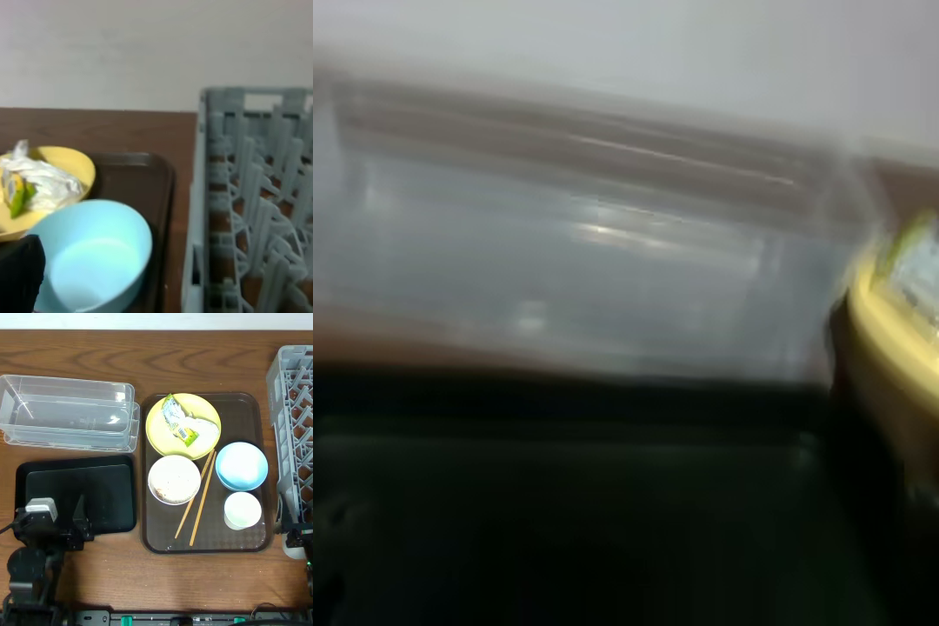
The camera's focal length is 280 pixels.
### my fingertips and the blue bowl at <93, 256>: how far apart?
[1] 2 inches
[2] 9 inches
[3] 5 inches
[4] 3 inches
2

